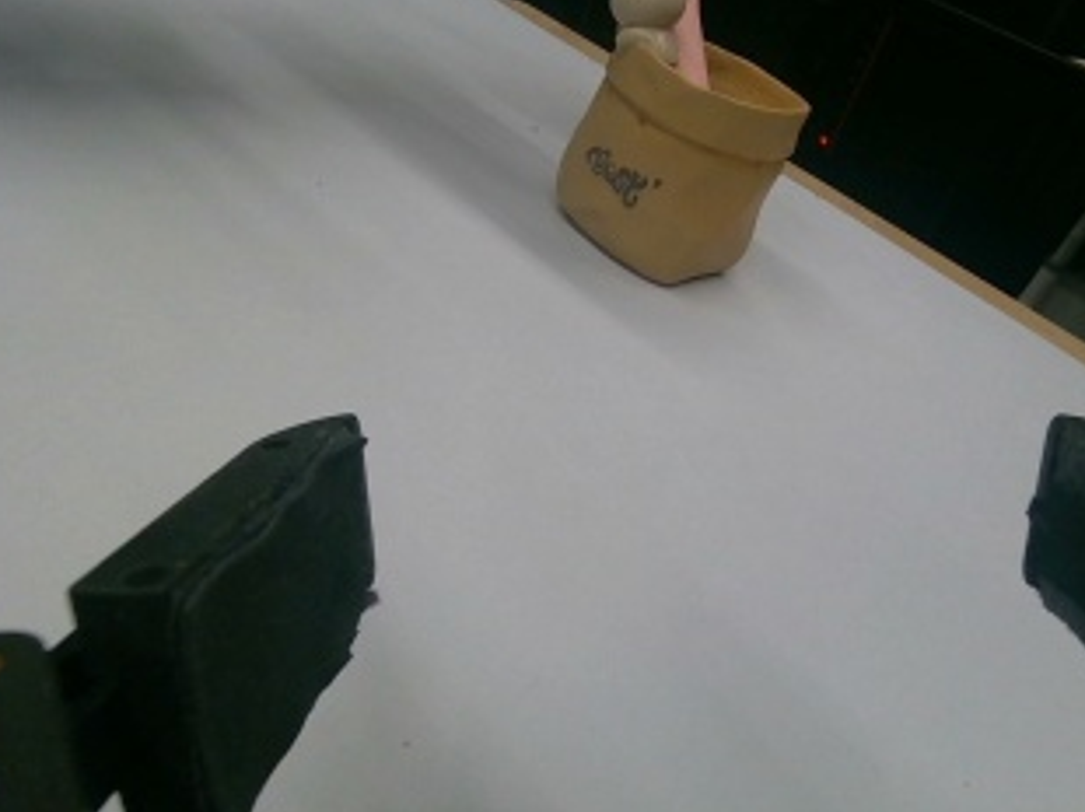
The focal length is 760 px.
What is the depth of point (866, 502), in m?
0.238
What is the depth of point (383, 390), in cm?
20.7
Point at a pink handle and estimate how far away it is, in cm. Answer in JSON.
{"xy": [691, 26], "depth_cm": 28.6}
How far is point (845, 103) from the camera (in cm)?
183.3
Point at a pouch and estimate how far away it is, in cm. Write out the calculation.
Position in the image: (684, 173)
Edges: (586, 116), (762, 201)
Span in the image = sqrt((762 - 586)^2 + (201 - 116)^2) = 195 px
True span: about 7.6 cm
Distance from the camera = focal length * true span / span in the image = 760 * 7.6 / 195 = 29.6 cm
